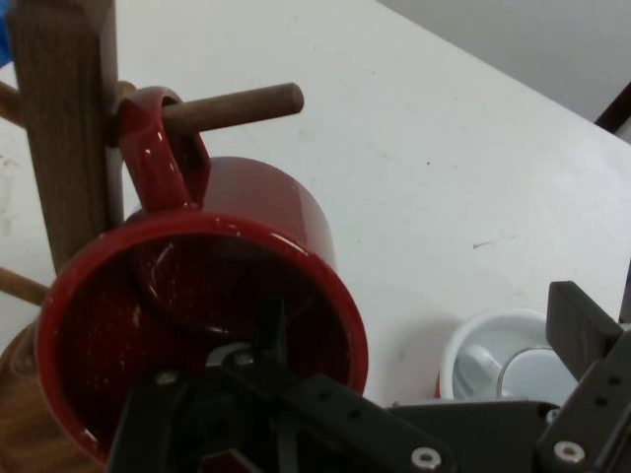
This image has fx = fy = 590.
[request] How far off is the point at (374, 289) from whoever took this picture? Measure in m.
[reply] approximately 0.514 metres
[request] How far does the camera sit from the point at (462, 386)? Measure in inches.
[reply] approximately 17.3 inches
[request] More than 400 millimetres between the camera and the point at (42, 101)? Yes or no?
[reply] no
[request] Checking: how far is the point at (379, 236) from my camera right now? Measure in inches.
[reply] approximately 21.5 inches
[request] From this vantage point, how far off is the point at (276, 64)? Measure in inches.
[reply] approximately 25.0 inches
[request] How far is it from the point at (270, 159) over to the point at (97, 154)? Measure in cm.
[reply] approximately 38.0 centimetres
